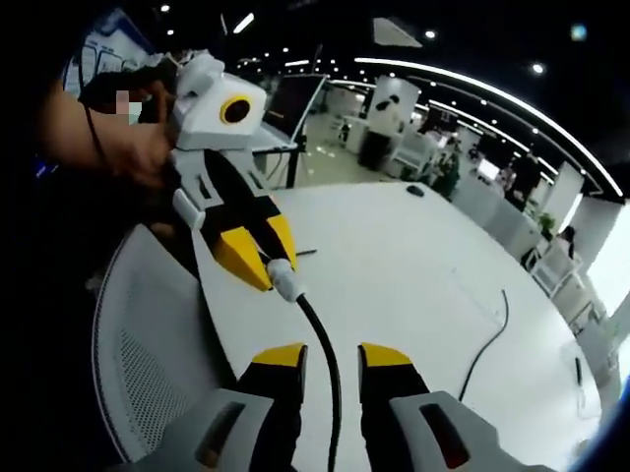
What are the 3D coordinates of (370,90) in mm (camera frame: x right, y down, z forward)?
(1237, -4078, 4335)

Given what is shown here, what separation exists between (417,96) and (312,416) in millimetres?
6163

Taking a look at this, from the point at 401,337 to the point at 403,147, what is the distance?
117.87 inches

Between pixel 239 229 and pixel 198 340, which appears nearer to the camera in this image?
pixel 239 229

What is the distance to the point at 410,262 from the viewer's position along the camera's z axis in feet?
1.706

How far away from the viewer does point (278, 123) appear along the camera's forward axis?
0.622 m

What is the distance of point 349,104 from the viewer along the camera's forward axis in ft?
15.046

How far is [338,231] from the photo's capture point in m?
0.548

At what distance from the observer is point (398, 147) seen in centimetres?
271.6

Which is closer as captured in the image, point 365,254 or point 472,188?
point 365,254

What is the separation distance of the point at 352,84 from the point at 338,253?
589.7 centimetres

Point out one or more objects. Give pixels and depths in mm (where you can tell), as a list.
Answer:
- gland [283,280]: 138 mm
- mesh chair [149,335]
- cable [334,369]

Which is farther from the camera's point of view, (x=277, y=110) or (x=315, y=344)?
(x=277, y=110)

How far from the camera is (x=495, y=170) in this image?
89.11 inches

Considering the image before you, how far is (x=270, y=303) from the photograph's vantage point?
13.45 inches

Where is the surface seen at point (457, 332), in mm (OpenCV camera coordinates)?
(297, 198, 364)

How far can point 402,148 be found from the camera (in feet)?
8.800

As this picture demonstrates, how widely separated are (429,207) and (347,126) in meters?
3.786
